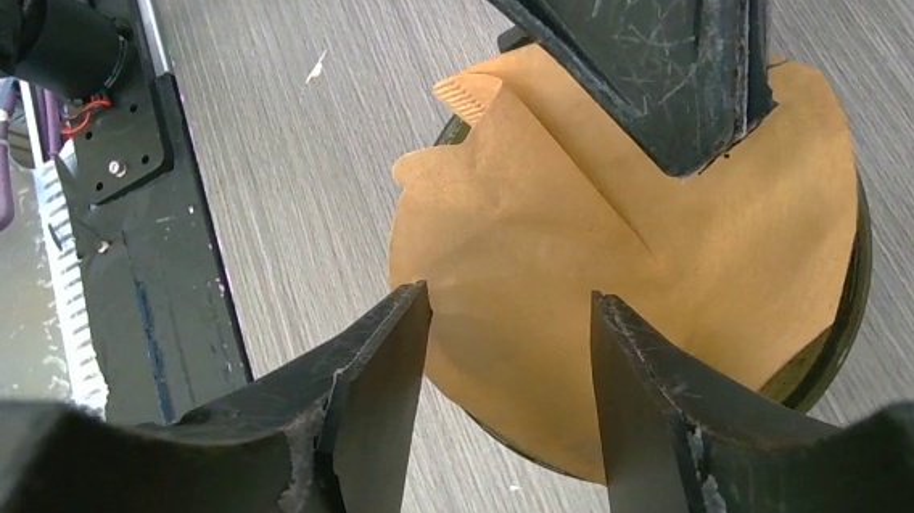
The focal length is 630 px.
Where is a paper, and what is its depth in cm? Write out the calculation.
Position in the image: (531, 214)
Endpoints: (391, 253), (842, 281)
Span in pixels = sqrt((842 - 391)^2 + (281 - 253)^2) = 452 px
True span ≈ 9.9 cm
Depth = focal length * true span / span in pixels = 630 * 9.9 / 452 = 13.8 cm
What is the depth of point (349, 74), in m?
0.380
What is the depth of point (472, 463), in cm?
31.8
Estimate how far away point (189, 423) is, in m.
0.071
